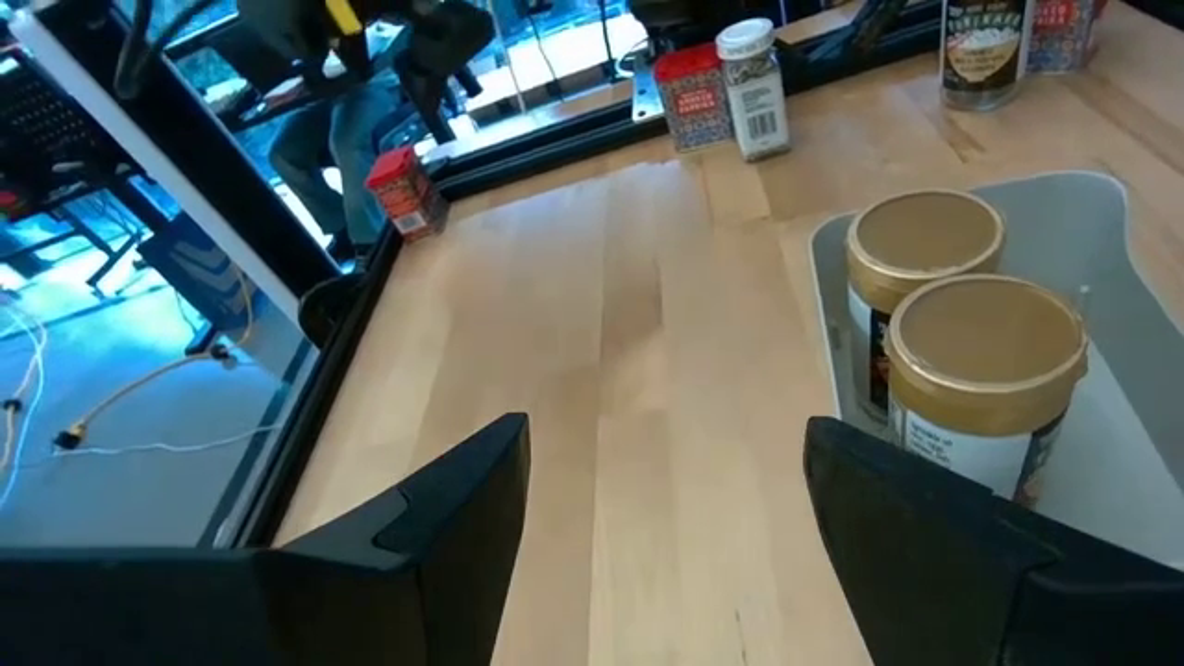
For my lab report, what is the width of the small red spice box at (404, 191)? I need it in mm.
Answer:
55
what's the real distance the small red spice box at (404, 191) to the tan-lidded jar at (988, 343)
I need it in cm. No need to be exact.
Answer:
55
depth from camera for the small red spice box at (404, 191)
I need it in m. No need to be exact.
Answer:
0.62
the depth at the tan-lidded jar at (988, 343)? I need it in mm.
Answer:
201
